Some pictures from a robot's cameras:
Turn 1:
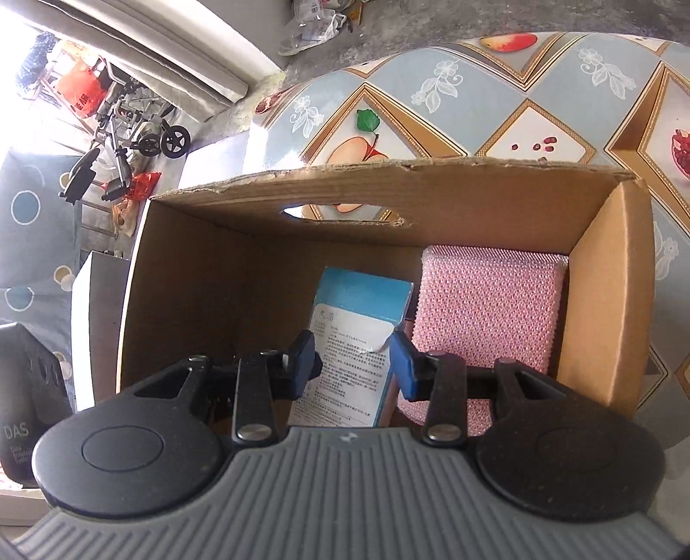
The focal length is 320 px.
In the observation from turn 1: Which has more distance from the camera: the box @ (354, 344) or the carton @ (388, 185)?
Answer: The box
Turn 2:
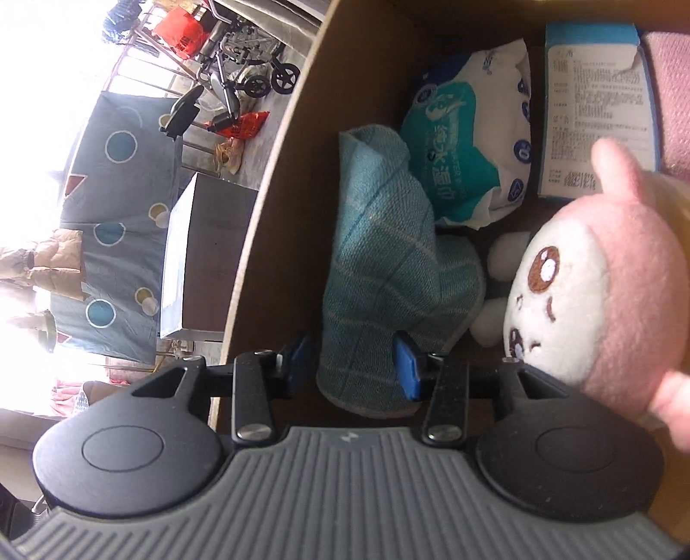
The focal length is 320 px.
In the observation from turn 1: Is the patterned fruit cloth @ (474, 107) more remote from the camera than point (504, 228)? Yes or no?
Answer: Yes
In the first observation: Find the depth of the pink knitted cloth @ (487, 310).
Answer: 16.1 cm
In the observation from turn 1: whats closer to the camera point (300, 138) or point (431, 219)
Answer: Point (431, 219)
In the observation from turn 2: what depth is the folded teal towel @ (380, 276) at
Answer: 14.5 cm
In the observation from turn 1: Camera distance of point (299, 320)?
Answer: 26.3 cm
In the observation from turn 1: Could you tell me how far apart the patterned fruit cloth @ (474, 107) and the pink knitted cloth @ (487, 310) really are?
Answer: 17.0 cm
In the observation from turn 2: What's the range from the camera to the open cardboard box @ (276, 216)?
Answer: 15.4 cm
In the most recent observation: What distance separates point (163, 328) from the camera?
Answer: 111.2 cm
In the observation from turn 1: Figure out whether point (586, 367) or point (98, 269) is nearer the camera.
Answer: Point (586, 367)
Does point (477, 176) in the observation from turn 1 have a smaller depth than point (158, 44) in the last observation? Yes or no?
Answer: Yes
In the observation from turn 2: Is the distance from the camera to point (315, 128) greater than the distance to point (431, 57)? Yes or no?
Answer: No
